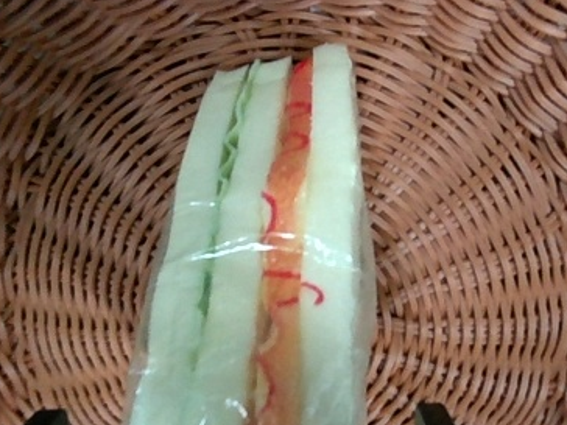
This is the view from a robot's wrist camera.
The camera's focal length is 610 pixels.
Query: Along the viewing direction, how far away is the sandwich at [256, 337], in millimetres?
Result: 136mm
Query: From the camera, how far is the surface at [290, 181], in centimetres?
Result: 15.7cm
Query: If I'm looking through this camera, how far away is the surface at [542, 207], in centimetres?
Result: 20.9cm
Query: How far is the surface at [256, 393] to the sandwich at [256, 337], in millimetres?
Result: 12mm
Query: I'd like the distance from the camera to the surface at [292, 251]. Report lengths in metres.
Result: 0.145m
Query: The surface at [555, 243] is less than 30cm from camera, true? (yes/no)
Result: yes
